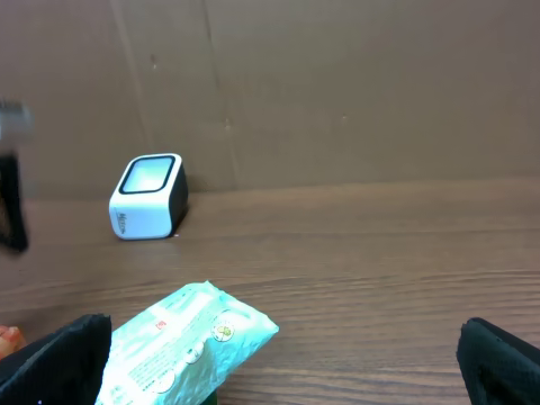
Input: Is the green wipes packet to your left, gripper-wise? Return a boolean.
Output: True
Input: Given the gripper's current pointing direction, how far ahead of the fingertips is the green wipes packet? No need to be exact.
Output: Roughly 8 centimetres.
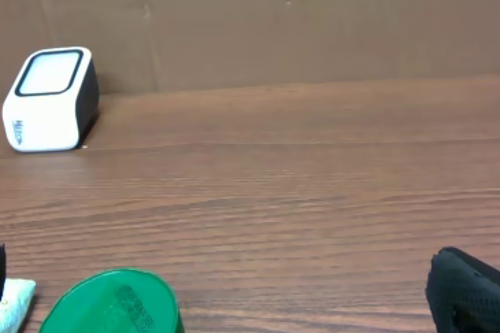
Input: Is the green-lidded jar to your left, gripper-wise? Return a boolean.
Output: True
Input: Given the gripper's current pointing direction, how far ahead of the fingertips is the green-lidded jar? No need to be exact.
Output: Roughly 8 centimetres.
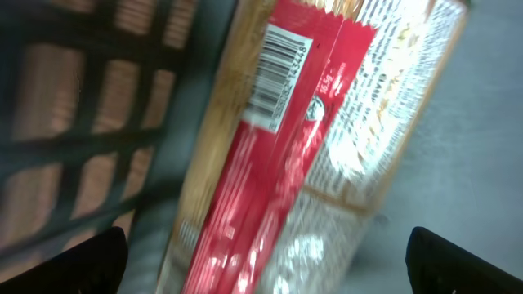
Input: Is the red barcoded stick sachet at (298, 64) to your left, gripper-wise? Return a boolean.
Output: False
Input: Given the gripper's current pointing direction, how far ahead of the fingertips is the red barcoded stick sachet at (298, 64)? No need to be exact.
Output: Roughly 2 centimetres.
